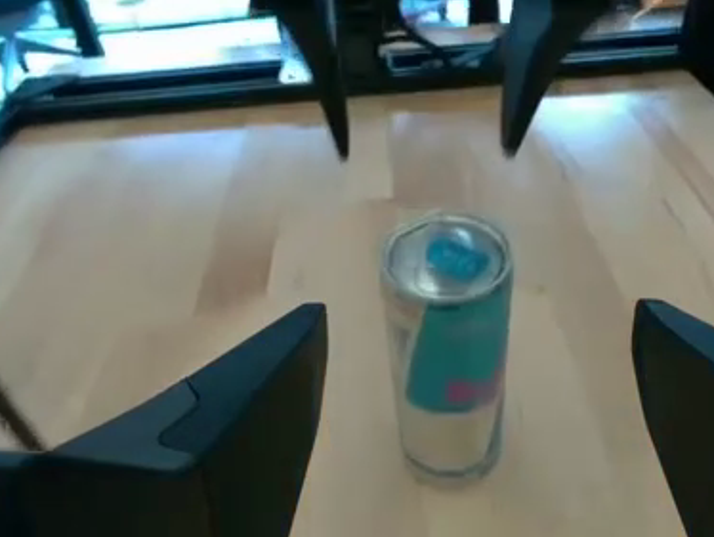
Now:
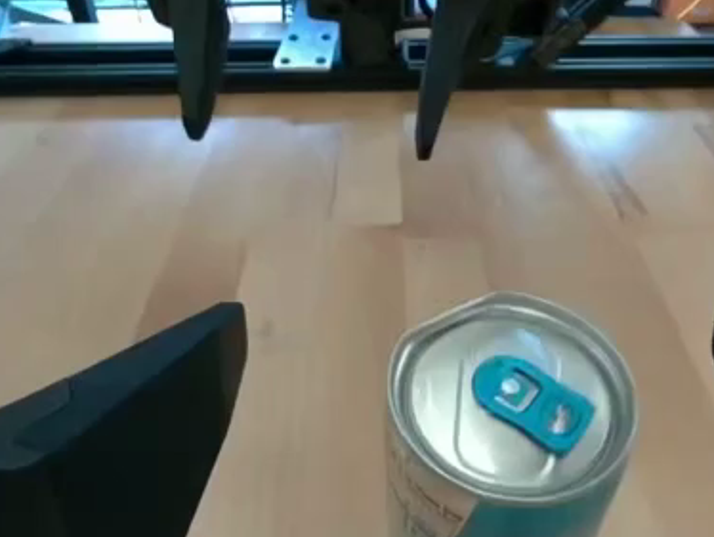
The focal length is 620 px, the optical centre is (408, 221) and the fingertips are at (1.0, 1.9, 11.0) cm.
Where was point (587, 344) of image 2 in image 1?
[489, 232]
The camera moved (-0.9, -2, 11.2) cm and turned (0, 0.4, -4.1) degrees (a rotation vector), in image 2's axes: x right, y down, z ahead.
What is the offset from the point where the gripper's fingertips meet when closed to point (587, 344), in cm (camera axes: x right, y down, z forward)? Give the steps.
In image 1: (489, 232)
Lens distortion: small
With the camera's turn undone = (489, 232) rotated by (0, -0.4, 4.1) degrees = (484, 238)
Parallax in y = 238 − 344 = -106 px
Pixels from centre = 238 − 221 = 17 px
Depth = (focal length × move down − pixels from centre × move ahead) / parallax = (620 × (-2) − 17 × 11.2) / (-106) = (-1240 − 190.4) / (-106) = -1430.4 / (-106) = 13.5 cm
Right of the camera = (x − centre x) × depth / focal length = (587 − 408) × 13.5 / 620 = 3.9 cm
Down from the camera = (y − centre y) × depth / focal length = (344 − 221) × 13.5 / 620 = 2.7 cm
From the fingertips = (right, down, depth) − fingertips = (3.9, 2.7, 13.5) − (1.0, 1.9, 11.0) = (2.9, 0.8, 2.5) cm
Between the fingers? no
